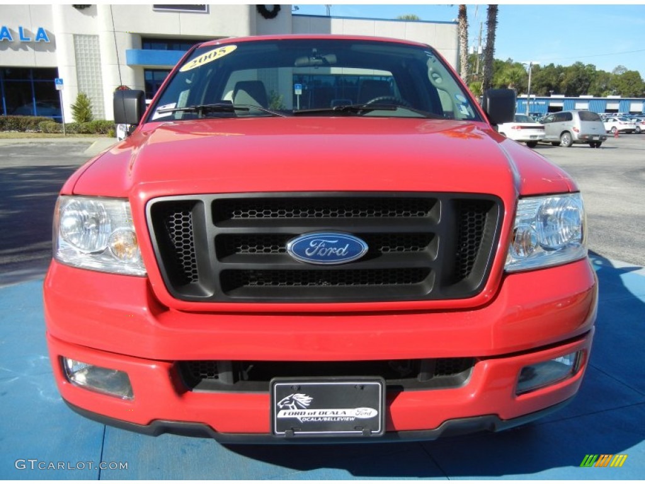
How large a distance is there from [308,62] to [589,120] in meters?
25.4

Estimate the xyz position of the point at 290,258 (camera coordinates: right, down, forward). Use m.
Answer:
(-0.11, 0.06, 1.83)

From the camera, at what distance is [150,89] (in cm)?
2997

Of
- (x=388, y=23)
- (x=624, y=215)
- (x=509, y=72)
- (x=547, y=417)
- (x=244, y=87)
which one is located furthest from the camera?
(x=509, y=72)

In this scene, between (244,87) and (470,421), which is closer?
(470,421)

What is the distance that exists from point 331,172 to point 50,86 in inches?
1372

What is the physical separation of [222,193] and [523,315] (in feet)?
3.59

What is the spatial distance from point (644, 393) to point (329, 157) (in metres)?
2.41

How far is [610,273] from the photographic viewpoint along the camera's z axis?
5.13 meters

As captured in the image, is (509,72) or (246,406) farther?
(509,72)

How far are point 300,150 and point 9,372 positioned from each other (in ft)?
7.98

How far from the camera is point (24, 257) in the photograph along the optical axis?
18.5 ft

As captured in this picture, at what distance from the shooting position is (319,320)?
5.93ft

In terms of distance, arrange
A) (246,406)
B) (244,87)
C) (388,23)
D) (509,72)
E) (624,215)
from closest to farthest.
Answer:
(246,406) < (244,87) < (624,215) < (388,23) < (509,72)

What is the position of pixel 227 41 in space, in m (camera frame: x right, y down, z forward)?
(-0.65, -1.36, 3.63)

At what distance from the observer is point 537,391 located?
6.42 ft

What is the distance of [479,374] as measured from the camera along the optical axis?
6.02ft

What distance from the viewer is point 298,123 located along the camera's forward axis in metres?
2.55

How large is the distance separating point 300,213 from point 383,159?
37 cm

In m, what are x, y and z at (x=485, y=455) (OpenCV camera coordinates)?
(0.75, 0.98, 2.46)

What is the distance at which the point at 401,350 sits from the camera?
1.77 meters

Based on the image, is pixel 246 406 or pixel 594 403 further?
pixel 594 403

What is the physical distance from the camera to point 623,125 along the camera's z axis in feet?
136
